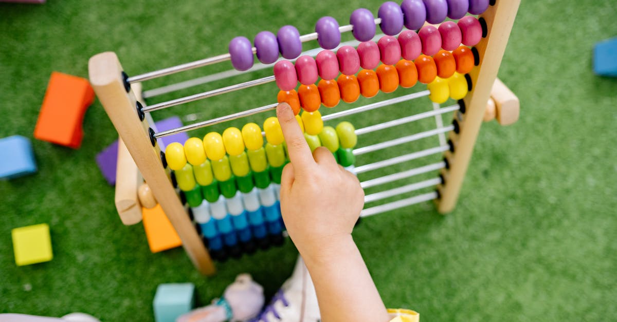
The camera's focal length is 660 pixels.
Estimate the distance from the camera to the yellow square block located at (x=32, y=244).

24.2 in.

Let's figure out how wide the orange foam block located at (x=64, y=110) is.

1.6 in.

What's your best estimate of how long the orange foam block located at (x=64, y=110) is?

2.7 in.

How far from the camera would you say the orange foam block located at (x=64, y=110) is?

25.4 in.

